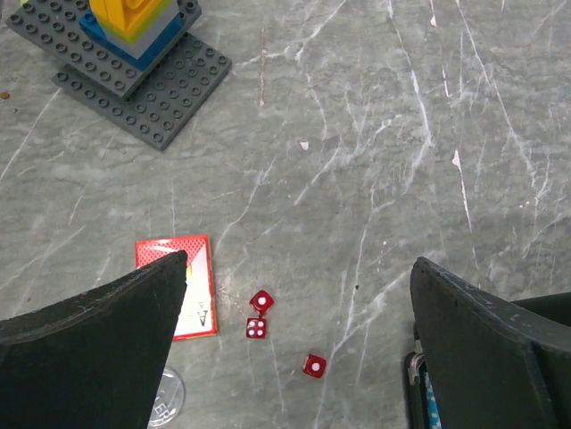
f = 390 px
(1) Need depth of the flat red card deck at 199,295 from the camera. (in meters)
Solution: Around 0.351 m.
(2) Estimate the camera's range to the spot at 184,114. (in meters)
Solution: Around 0.403 m.
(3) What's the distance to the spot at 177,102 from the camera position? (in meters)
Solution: Around 0.405 m.
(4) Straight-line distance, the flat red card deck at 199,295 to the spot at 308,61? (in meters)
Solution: Around 0.291 m.
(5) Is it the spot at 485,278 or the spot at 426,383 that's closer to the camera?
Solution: The spot at 426,383.
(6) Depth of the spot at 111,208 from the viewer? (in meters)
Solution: Around 0.386 m.
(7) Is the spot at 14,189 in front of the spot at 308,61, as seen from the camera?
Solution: Yes.
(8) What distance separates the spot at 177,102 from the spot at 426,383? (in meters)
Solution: Around 0.363 m.
